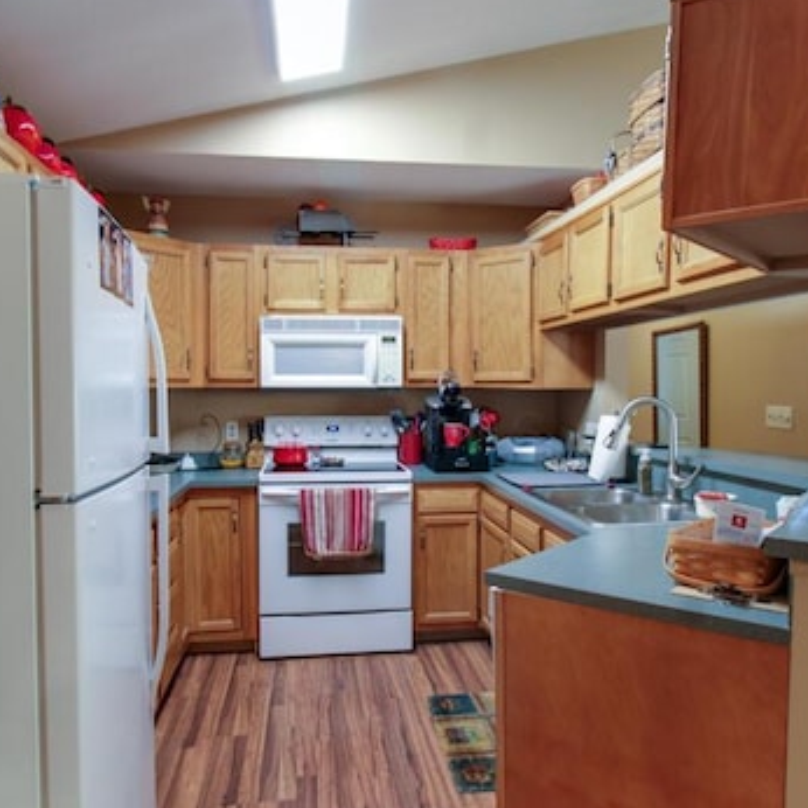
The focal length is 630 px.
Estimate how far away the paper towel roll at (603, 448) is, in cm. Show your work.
Edges: (613, 414), (605, 482)
Actual span ≈ 24.9 cm
Apparent span = √((613 − 605)² + (482 − 414)²) = 68 px
Depth = focal length × actual span / apparent span = 630 × 24.9 / 68 = 230.7 cm
